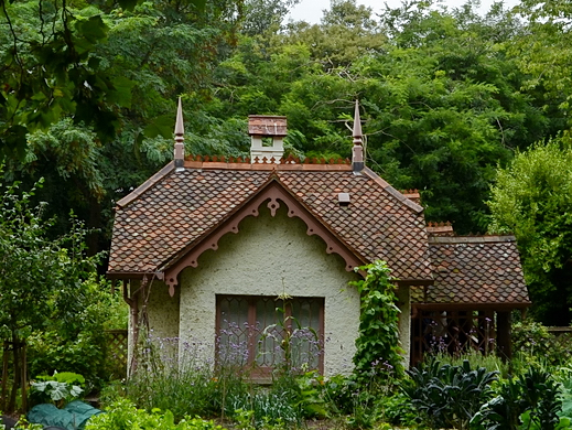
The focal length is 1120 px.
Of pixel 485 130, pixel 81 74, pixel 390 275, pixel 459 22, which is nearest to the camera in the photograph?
pixel 81 74

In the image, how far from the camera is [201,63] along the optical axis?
34436 mm

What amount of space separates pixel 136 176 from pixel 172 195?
10.5m

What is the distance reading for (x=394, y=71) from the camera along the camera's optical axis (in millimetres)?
39190

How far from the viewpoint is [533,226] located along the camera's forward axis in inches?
1157

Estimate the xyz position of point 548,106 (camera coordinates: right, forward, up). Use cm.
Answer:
(982, 4226, 409)

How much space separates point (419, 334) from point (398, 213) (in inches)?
94.2

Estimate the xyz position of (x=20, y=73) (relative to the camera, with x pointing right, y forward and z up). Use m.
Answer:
(-1.50, 6.23, 0.80)

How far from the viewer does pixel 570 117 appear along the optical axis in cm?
3306

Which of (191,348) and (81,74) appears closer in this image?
(81,74)

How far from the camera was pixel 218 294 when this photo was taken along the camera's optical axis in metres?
21.1

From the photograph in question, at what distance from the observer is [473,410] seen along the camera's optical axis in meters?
14.8

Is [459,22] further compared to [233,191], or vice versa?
[459,22]

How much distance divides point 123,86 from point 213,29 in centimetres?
2843

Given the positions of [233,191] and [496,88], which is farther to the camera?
[496,88]

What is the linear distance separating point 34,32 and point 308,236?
959cm

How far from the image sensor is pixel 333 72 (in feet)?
131

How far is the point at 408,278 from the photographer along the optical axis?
2043 cm

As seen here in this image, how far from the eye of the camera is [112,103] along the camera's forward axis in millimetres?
5965

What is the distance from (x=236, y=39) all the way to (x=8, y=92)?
99.0 ft

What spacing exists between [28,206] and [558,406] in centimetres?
908

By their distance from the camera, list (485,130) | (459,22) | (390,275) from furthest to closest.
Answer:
(459,22) > (485,130) > (390,275)

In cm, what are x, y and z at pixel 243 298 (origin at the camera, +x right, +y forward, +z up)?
(-82, 2124, -157)
